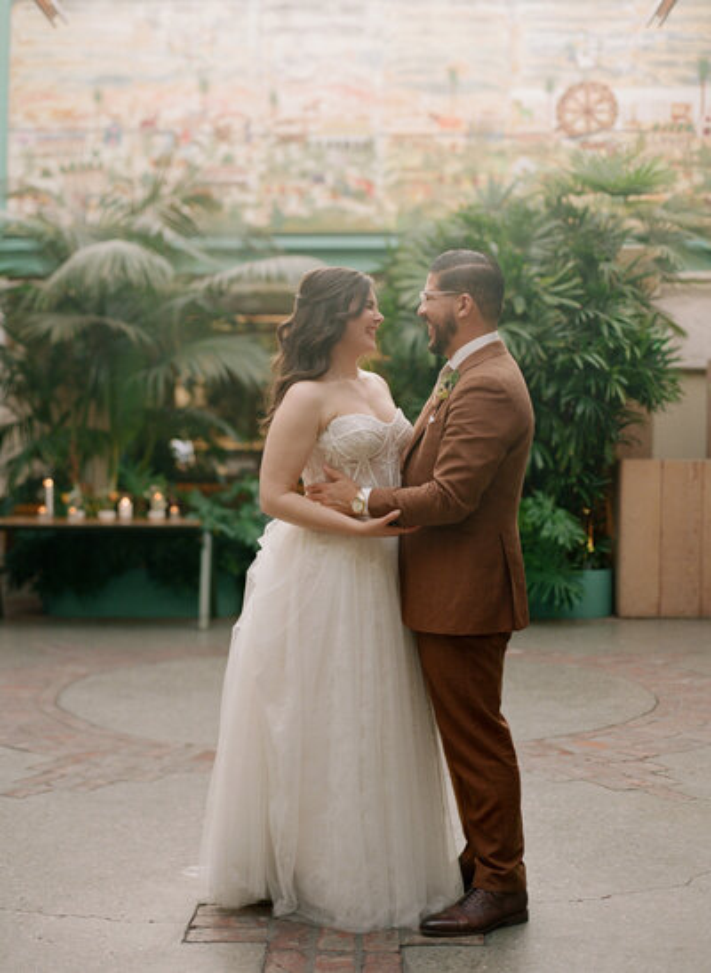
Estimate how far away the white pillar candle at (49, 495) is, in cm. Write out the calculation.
Edges: (47, 477), (51, 518)
Real size ≈ 32.6 cm
Apparent size = sqrt((51 - 47)^2 + (518 - 477)^2) = 41 px
Focal length ≈ 1170 px
Distance = focal length * real size / apparent size = 1170 * 32.6 / 41 = 930.3 cm
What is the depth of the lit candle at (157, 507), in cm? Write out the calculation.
Edges: (157, 489), (156, 520)
Real size ≈ 24.7 cm
Apparent size = sqrt((157 - 156)^2 + (520 - 489)^2) = 31 px
Distance = focal length * real size / apparent size = 1170 * 24.7 / 31 = 932.2 cm
